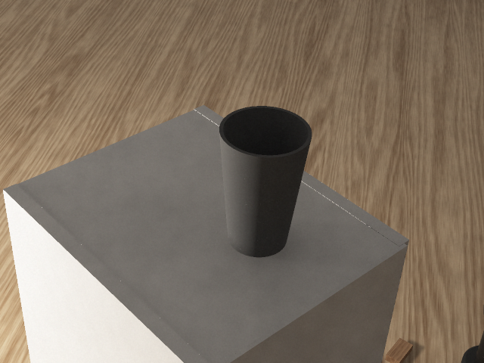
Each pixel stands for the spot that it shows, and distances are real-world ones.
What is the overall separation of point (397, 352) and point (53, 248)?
80.1 cm

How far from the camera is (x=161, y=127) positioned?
0.837 meters

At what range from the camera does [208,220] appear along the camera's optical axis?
72.3 centimetres

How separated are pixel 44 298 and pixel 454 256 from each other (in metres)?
0.991

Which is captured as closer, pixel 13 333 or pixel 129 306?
pixel 129 306

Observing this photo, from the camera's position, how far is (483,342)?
1274mm

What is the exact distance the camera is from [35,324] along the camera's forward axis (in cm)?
82.1

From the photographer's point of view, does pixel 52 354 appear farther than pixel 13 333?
No

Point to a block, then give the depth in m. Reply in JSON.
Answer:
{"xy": [398, 352], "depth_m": 1.351}

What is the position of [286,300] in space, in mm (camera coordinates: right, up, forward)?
(35, -94, 649)

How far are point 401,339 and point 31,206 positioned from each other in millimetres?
826

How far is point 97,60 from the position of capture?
2.104 metres

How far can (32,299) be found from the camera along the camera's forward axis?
799mm

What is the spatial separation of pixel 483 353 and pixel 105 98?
3.543ft

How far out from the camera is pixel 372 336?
0.754 m

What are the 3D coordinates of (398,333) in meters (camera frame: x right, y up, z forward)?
(0.266, -0.259, 1.401)

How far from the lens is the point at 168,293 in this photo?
0.649 meters

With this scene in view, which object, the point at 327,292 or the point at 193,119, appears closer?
the point at 327,292
